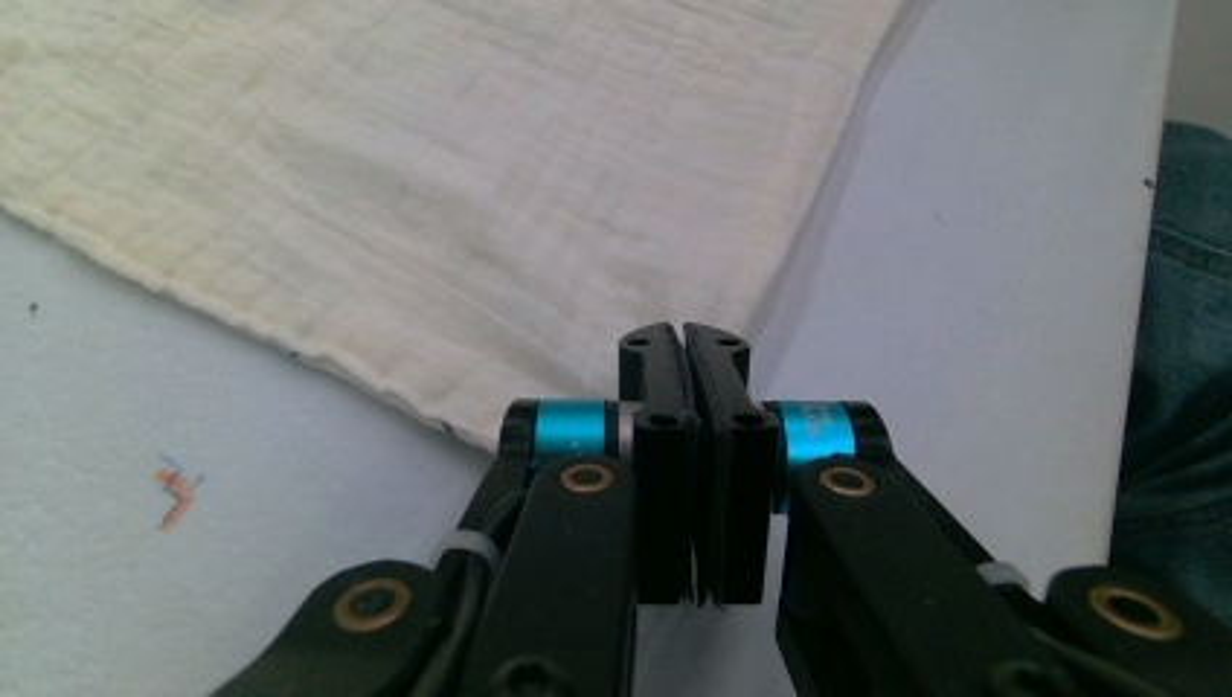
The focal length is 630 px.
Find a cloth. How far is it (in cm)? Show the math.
Location: (443, 187)
Endpoints: (30, 223), (800, 223)
Apparent size = 800 - 30 = 770 px
Real size ≈ 16.9 cm
Depth = focal length × real size / apparent size = 630 × 16.9 / 770 = 13.8 cm
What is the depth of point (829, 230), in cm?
14.6
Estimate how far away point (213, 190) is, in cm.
14.2
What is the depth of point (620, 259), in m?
0.138
